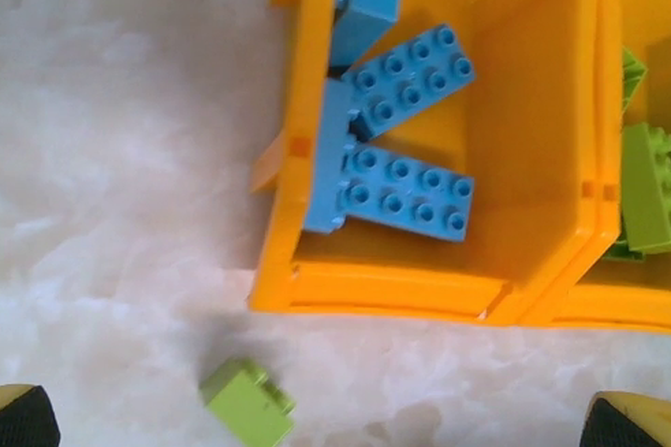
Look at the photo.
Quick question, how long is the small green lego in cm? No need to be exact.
Looks like 4 centimetres.

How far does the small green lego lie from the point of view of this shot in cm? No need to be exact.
The depth is 21 centimetres.

